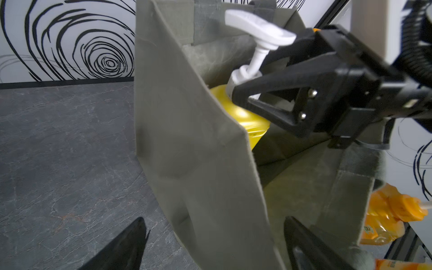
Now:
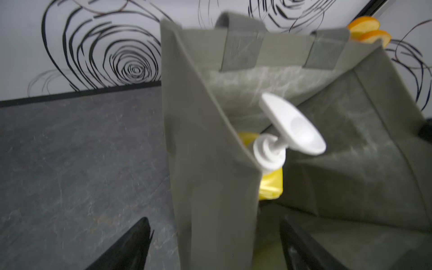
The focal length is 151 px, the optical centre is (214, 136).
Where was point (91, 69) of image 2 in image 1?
[58, 58]
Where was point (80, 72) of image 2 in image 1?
[44, 60]
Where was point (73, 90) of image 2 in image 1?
[33, 79]
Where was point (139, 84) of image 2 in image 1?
[114, 79]
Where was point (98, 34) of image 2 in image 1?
[69, 20]
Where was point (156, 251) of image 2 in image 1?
hidden
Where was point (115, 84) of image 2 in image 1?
[85, 76]
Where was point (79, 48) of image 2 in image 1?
[45, 34]
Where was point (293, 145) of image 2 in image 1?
moved
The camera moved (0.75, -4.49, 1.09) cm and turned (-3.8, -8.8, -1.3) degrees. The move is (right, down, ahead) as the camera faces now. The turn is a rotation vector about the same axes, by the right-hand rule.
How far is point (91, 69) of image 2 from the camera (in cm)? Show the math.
In image 1: (58, 58)
Lens distortion: small, but non-square pixels can throw off triangulation
Estimated depth ≈ 38.4 cm
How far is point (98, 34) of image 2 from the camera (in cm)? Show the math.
In image 1: (69, 20)
Lens distortion: small, but non-square pixels can throw off triangulation
Estimated depth ≈ 33.1 cm
